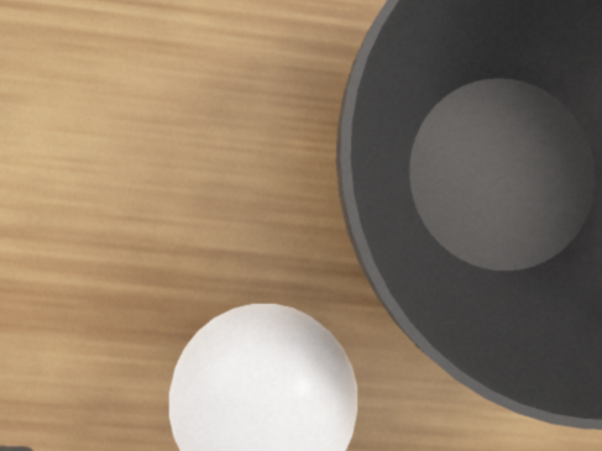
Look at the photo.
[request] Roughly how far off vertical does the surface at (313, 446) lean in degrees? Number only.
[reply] 60
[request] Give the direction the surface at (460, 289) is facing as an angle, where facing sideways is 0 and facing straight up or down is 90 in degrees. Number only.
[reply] 41
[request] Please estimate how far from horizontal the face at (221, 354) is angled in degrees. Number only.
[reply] 50
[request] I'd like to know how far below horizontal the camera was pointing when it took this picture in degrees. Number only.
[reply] 83
